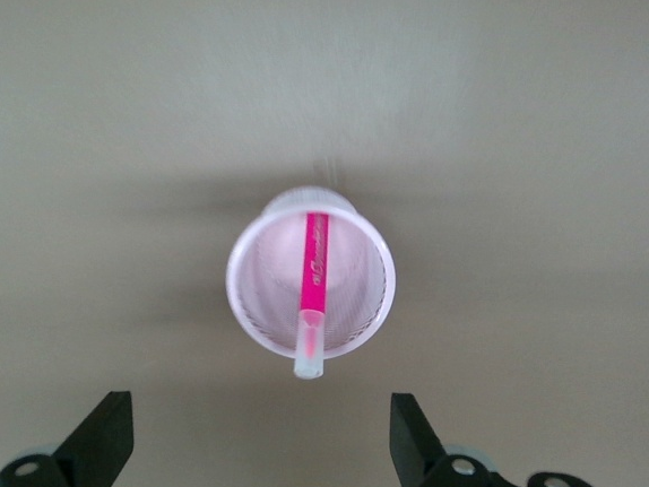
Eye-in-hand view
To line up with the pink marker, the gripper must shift right.
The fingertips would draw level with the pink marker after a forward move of 8 cm.
